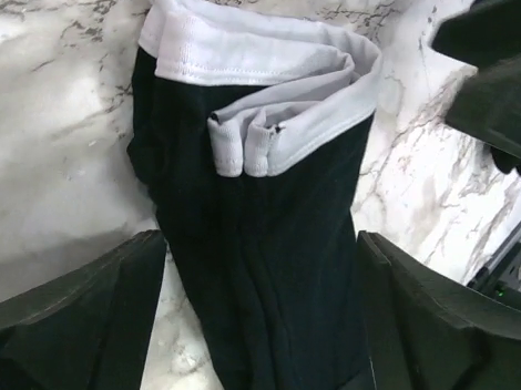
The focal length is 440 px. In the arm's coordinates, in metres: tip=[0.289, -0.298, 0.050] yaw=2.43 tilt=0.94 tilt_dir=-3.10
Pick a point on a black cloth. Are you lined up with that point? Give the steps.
Black cloth: pixel (264, 247)
Spot straight below the gripper: (232, 231)
Error right in the picture ≈ 0.013 m
Error up in the picture ≈ -0.010 m
Picture right, in the arm's axes = (cos(yaw), sin(yaw)) = (cos(2.43), sin(2.43)) = (-0.757, 0.653)
Picture up, in the arm's axes = (-sin(yaw), cos(yaw)) = (-0.653, -0.757)
Move = error right × picture right + error up × picture up = 0.013 × (-0.757, 0.653) + (-0.010) × (-0.653, -0.757) = (-0.003, 0.016) m
Target = tip + move = (0.289, -0.298) + (-0.003, 0.016) = (0.286, -0.282) m
Length of the move = √((-0.003)² + 0.016²) = 0.016 m
Lined up (within 0.02 m)? 0.016 < 0.02, so yes
